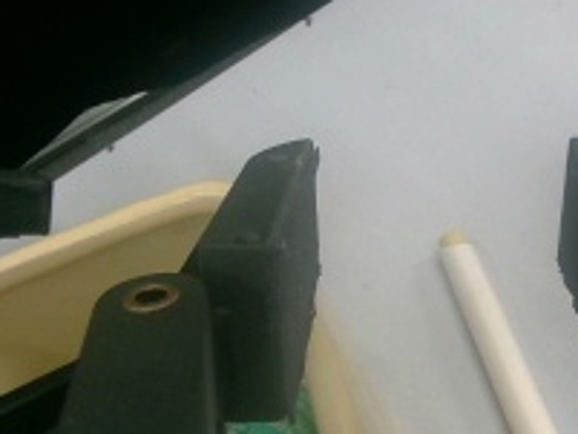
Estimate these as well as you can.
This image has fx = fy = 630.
Of the cup at (x=18, y=311) and the thin cream-white stick at (x=507, y=392), the more distant from the viewpoint is the thin cream-white stick.
Of the spot at (x=257, y=133) and the spot at (x=136, y=337), the more distant from the viewpoint is the spot at (x=257, y=133).
Of the spot at (x=61, y=162) and the spot at (x=452, y=314), the more distant from the viewpoint is the spot at (x=61, y=162).
Of the spot at (x=231, y=231) and the spot at (x=378, y=38), the more distant from the viewpoint is the spot at (x=378, y=38).
The spot at (x=383, y=162) appears at a camera distance of 27.0 centimeters.
The distance from the spot at (x=231, y=231) to the cup at (x=18, y=311) is 8.6 centimeters.
